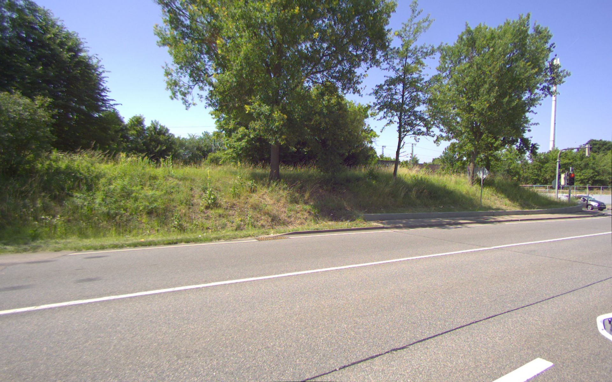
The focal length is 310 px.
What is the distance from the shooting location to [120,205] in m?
11.4

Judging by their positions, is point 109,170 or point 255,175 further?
point 255,175

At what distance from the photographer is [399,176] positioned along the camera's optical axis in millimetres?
19724

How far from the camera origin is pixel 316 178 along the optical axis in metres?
18.6

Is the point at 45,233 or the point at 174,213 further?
the point at 174,213

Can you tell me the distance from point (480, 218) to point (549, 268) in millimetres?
11000

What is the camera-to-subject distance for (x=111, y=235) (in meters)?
9.48

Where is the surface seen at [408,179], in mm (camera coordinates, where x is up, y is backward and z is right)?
(954, -22111, 7031)

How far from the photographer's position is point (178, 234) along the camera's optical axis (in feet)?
33.4

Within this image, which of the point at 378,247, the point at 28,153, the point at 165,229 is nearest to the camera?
the point at 378,247

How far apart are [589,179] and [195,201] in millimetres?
68471

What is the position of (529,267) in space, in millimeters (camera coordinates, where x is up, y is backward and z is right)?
(-1472, -6506, 4577)

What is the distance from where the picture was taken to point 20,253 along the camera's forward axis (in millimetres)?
6938

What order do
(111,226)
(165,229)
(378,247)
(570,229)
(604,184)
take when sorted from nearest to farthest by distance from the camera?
(378,247) < (111,226) < (165,229) < (570,229) < (604,184)

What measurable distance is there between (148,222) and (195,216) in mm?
1712

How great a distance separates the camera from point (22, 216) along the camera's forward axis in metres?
9.16

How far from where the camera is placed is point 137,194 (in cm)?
1199

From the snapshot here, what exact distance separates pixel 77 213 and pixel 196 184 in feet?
15.6

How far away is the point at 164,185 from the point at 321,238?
7516mm

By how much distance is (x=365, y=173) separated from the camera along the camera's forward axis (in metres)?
20.2

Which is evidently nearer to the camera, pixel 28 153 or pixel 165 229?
pixel 165 229

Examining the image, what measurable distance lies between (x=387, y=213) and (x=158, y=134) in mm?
46975

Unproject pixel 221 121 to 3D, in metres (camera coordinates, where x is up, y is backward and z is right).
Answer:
(6.03, -27.30, -7.56)
